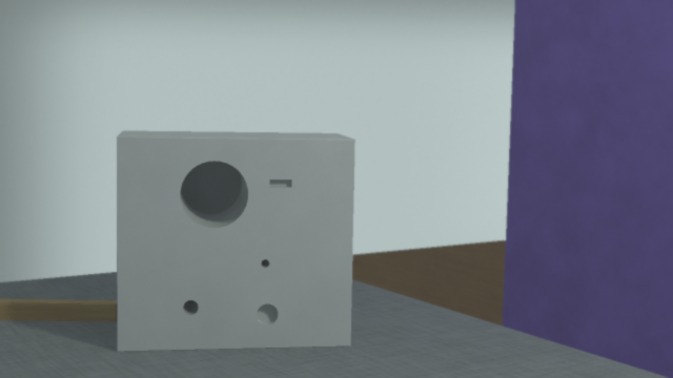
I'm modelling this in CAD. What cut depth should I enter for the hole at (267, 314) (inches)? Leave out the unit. 0.3
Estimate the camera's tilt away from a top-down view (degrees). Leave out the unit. 84
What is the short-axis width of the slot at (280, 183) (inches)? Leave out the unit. 0.2
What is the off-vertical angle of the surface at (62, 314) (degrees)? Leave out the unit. 0
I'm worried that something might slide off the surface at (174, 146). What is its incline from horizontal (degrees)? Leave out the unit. 90
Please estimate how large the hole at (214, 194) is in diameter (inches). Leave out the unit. 1.7
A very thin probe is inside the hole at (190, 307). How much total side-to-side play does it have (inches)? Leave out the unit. 0.4
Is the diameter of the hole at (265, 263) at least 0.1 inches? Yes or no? Yes
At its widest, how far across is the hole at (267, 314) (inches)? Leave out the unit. 0.6
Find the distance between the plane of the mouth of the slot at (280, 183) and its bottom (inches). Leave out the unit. 0.2
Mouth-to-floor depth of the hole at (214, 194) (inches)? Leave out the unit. 2.7
